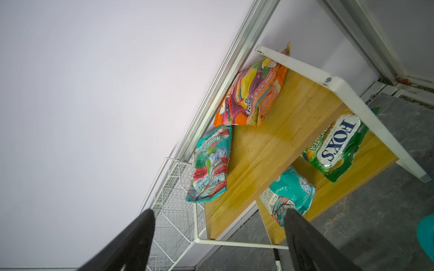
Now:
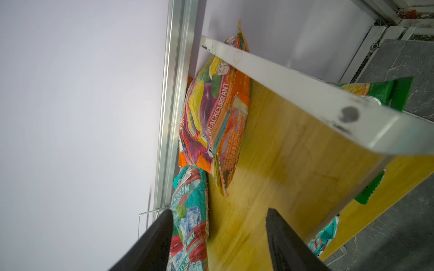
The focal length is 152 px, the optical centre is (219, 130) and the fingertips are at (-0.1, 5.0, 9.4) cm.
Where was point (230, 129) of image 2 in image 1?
[269, 94]
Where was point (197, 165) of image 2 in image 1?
[234, 120]
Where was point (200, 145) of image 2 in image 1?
[241, 107]
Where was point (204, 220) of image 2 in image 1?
[228, 156]
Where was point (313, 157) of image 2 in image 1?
[311, 110]
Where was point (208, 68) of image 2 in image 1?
[261, 63]
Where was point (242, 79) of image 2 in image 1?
[282, 72]
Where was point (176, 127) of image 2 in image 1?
[216, 103]
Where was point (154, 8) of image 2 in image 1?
[233, 20]
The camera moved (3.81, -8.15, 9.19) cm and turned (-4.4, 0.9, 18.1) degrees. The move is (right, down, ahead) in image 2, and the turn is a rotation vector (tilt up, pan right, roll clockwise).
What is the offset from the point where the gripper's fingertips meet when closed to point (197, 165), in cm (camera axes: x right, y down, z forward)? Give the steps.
In image 1: (234, 120)
Lens distortion: small
With the camera's turn undone = (234, 120) rotated by (4.4, -0.9, -18.1) degrees = (226, 105)
Disparity in y = 105 - 165 = -60 px
Pixels from centre = 105 - 130 = -25 px
Depth = (focal length * move down - pixels from centre * move ahead) / disparity = (152 * (-8.15) - (-25) * 9.19) / (-60) = (-1238.8 - (-229.75)) / (-60) = -1009.05 / (-60) = 16.8 cm
Right of the camera: about -2.4 cm
Down from the camera: about 3.6 cm
From the fingertips = (right, down, depth) - fingertips = (-2.4, 3.6, 16.8) - (-0.1, 5.0, 9.4) = (-2.3, -1.4, 7.4) cm
Between the fingers? no
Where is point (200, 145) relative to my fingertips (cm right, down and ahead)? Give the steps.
In image 1: (241, 107)
Lens distortion: small
With the camera's turn undone = (241, 107) rotated by (4.4, -0.9, -18.1) degrees = (229, 90)
Disparity in y = 90 - 145 = -55 px
Pixels from centre = 90 - 130 = -40 px
Depth = (focal length * move down - pixels from centre * move ahead) / disparity = (152 * (-8.15) - (-40) * 9.19) / (-55) = (-1238.8 - (-367.6)) / (-55) = -871.2 / (-55) = 15.8 cm
Right of the camera = (x - centre x) * depth / focal length = (200 - 219) * 15.8 / 152 = -2.0 cm
Down from the camera = (y - centre y) * depth / focal length = (145 - 130) * 15.8 / 152 = 1.6 cm
From the fingertips = (right, down, depth) - fingertips = (-2.0, 1.6, 15.8) - (-0.1, 5.0, 9.4) = (-1.9, -3.4, 6.4) cm
Between the fingers? no
